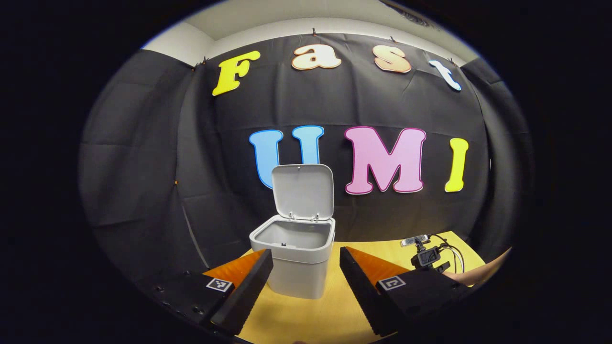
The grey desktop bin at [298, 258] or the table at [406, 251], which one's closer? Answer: Checking the table at [406, 251] against the grey desktop bin at [298, 258], the one with less depth is the grey desktop bin.
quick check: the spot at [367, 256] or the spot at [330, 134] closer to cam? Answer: Comparing the spot at [367, 256] and the spot at [330, 134], the smaller distance from the camera belongs to the spot at [367, 256].
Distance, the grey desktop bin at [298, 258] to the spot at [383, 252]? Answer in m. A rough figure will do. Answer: The Euclidean distance from the grey desktop bin at [298, 258] to the spot at [383, 252] measures 0.54 m.
